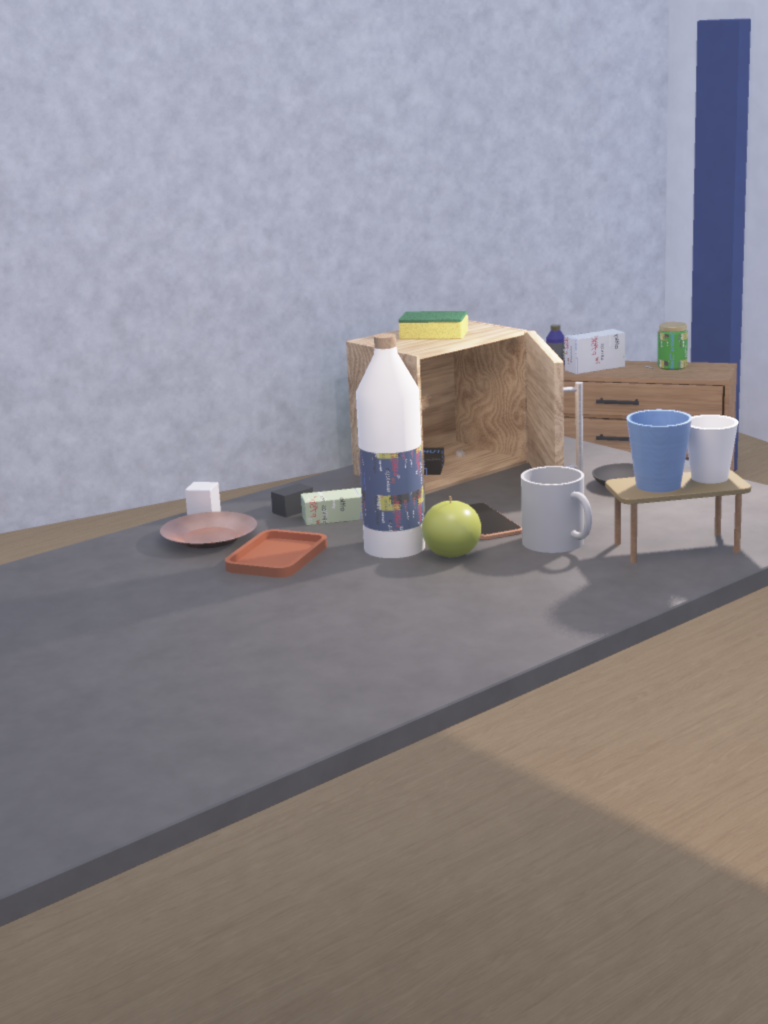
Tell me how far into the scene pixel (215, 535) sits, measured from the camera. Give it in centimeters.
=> 223 cm
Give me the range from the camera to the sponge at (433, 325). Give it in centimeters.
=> 241 cm
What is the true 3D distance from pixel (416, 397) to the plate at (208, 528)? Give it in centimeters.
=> 41 cm
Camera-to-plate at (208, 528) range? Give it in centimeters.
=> 226 cm
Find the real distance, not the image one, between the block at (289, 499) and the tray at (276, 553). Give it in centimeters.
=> 18 cm
